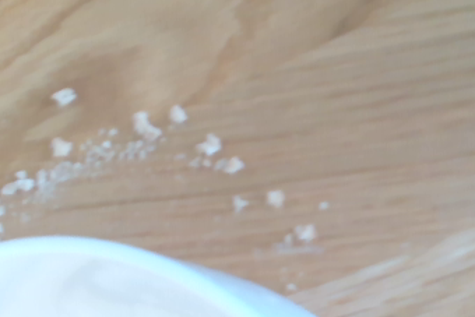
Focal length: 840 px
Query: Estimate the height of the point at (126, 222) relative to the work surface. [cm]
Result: around 0.0 cm
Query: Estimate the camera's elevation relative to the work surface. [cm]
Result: around 18.0 cm
